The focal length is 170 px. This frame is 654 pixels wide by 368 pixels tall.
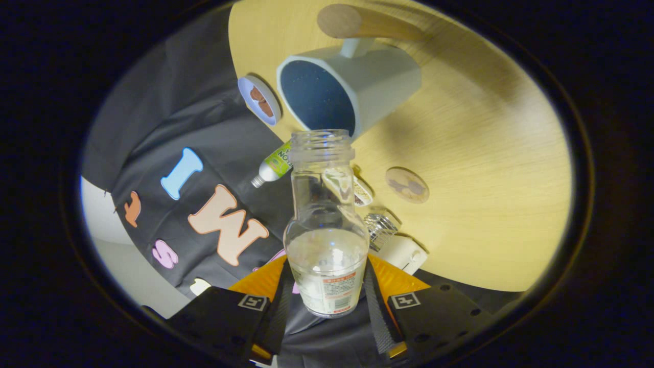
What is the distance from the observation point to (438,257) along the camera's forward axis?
0.382 meters

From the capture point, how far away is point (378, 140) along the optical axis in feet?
0.810

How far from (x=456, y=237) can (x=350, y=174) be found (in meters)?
0.319

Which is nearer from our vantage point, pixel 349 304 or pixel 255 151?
pixel 349 304

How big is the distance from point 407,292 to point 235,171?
804mm

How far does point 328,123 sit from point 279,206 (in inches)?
26.18

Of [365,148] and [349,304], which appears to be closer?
[349,304]

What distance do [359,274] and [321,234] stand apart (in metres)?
0.050

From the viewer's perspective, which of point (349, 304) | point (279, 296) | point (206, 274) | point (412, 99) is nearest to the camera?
point (279, 296)

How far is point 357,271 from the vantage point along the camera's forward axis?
0.341 feet

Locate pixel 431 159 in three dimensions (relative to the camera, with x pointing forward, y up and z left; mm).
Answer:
(197, 49, -137)

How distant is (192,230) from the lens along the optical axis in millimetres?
623

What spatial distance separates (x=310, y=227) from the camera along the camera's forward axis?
99 millimetres

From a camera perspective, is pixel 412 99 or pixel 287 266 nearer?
pixel 287 266

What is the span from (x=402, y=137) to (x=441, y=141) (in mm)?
56

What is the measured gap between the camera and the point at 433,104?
134 millimetres

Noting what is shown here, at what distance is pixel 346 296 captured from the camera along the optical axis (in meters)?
0.106

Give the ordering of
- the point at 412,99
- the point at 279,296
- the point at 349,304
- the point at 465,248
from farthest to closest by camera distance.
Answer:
the point at 465,248
the point at 412,99
the point at 349,304
the point at 279,296

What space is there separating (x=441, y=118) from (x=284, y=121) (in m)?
0.433

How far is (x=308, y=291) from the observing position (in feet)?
0.344

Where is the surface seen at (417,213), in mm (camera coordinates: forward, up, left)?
(312, -54, -177)

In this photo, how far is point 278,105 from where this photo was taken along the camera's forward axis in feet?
1.148

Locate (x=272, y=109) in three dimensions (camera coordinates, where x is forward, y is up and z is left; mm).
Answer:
(342, 225, 144)
